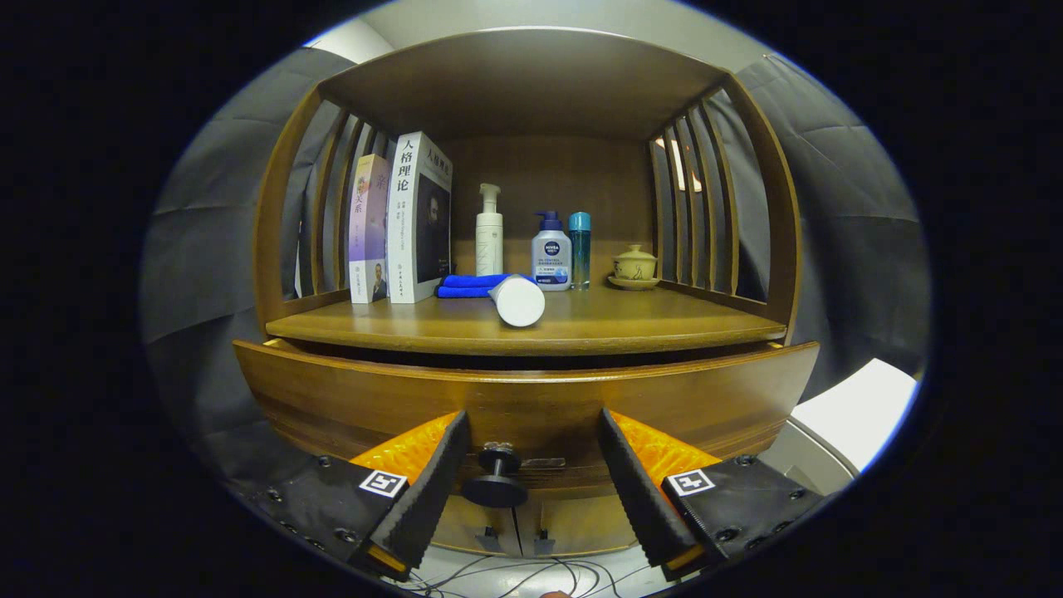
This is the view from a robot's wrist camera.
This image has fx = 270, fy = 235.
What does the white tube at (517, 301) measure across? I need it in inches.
Roughly 1.5 in
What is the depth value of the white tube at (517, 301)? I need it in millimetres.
Roughly 200 mm
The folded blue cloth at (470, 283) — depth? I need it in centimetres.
Roughly 35.3 cm
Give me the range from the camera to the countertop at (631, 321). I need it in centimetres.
Roughly 22.4 cm
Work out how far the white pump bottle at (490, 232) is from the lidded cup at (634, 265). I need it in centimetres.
Roughly 23.2 cm
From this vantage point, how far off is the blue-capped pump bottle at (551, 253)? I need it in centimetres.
Roughly 39.5 cm
